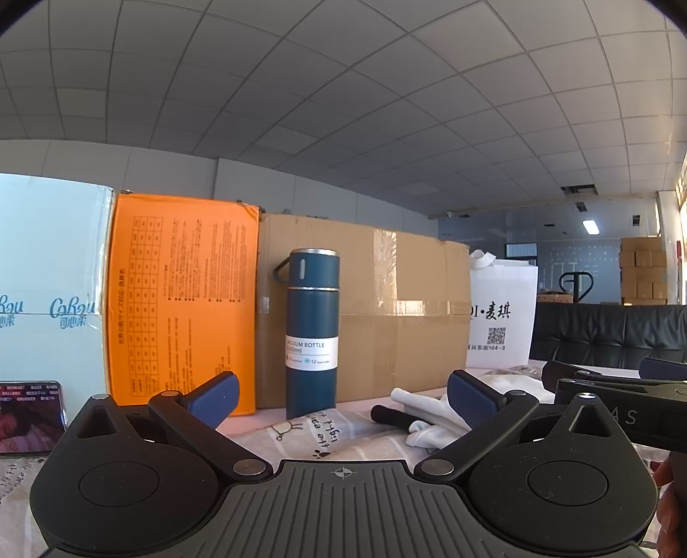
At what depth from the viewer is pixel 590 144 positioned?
94.94 inches

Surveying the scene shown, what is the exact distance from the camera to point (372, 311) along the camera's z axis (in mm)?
502

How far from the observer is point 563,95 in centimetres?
183.2

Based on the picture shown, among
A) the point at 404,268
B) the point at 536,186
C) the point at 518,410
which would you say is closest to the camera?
the point at 518,410

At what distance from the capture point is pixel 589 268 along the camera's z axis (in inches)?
187.12

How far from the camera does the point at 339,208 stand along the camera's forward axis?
482.0cm

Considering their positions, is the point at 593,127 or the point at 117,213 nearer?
the point at 117,213

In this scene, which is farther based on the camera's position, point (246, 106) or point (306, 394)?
point (246, 106)

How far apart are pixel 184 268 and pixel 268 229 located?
0.129 m

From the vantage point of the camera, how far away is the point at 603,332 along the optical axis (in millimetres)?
1207

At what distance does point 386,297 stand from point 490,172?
4088mm

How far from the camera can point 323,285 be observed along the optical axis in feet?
1.240

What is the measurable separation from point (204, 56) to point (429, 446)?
8.736 feet

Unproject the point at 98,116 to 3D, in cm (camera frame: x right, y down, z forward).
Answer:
(-249.5, -182.3, 213.2)

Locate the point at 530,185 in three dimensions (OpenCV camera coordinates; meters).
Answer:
(2.701, -1.612, 3.928)

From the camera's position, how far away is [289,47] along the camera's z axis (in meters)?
1.762

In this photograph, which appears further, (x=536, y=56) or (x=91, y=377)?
(x=536, y=56)

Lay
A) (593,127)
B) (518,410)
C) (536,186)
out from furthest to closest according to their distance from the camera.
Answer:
1. (536,186)
2. (593,127)
3. (518,410)

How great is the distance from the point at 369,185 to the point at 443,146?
1.614m

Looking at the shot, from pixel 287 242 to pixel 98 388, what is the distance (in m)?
0.311

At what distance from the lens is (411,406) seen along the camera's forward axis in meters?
0.343

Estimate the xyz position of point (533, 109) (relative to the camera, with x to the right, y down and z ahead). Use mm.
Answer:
(1706, -1686, 2162)

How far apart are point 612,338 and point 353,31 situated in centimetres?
236.5
